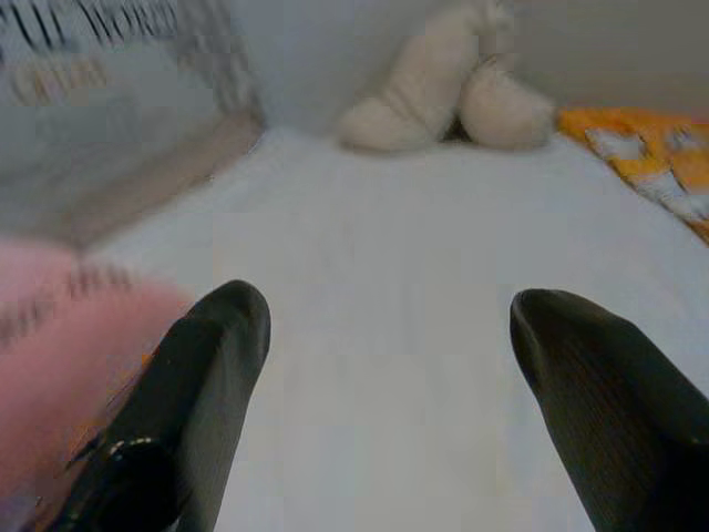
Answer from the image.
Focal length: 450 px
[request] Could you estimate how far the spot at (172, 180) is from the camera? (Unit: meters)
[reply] 0.797 meters
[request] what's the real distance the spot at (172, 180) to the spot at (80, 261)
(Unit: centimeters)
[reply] 50.1 centimeters
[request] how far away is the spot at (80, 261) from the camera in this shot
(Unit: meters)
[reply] 0.332 meters
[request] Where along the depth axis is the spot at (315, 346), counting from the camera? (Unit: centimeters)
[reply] 41.8 centimeters
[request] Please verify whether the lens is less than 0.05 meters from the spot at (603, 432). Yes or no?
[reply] no
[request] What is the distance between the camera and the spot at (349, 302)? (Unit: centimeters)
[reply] 48.1 centimeters
